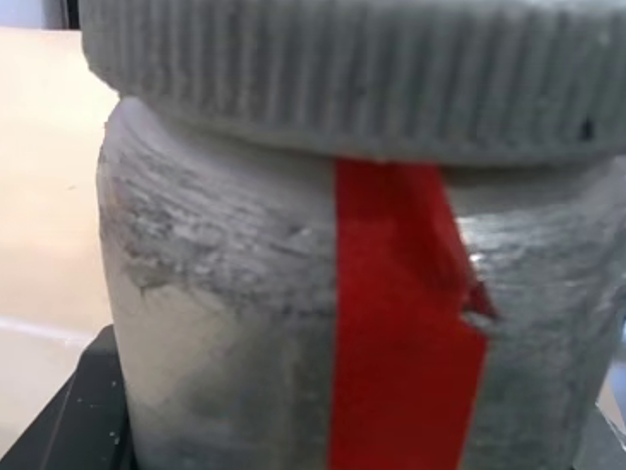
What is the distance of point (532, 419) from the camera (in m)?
0.057

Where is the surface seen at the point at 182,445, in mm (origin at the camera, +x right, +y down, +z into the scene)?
(-11, 18, 57)

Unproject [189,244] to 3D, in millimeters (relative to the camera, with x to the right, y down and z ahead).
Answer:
(-10, 1, 55)

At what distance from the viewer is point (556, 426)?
2.29 inches

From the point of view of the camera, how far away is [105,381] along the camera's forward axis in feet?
0.227

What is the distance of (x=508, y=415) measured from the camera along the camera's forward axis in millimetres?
56

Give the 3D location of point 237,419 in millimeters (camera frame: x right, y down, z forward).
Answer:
(-6, 15, 54)

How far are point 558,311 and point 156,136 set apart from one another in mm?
37

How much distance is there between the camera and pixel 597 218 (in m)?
0.060

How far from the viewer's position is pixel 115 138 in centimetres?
6.1

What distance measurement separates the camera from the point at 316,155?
55 mm

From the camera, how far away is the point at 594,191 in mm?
60

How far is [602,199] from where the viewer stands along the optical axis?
6.0 centimetres

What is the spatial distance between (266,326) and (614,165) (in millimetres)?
33

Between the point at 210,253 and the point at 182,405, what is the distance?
0.044 feet

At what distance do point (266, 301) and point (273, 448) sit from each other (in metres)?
0.012
